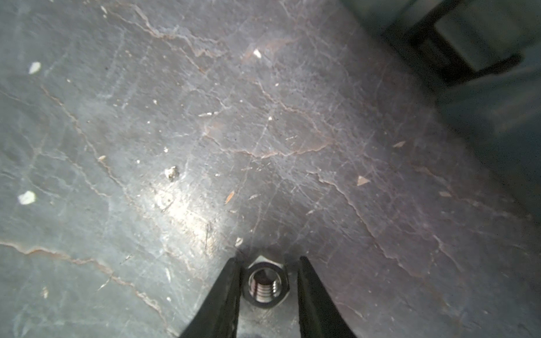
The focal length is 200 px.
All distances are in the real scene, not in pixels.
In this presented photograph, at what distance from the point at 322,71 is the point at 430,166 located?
0.225 ft

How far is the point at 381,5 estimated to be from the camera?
0.236ft

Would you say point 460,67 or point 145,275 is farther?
point 145,275

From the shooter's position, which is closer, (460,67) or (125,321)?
(460,67)

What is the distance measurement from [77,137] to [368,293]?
0.533ft

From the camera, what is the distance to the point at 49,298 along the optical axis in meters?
0.102

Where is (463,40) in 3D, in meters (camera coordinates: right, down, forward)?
(0.059, -0.037, 0.059)

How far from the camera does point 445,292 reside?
0.339 ft

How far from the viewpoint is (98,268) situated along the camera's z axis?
0.331ft

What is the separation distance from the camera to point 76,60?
9.1cm

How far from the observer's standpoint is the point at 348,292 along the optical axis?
0.103m

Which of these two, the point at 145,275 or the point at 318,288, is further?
the point at 145,275

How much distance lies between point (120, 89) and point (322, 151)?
0.102 m

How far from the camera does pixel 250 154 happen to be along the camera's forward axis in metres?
0.096

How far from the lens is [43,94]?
9.3cm

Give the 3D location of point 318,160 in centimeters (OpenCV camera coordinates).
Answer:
(2.4, -0.4, 9.7)

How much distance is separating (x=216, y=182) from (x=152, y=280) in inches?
2.26

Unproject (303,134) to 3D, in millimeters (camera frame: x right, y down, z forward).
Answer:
(16, -16, 95)

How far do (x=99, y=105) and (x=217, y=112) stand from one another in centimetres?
5.7

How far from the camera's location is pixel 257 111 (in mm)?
94

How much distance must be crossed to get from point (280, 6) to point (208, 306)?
0.393 ft
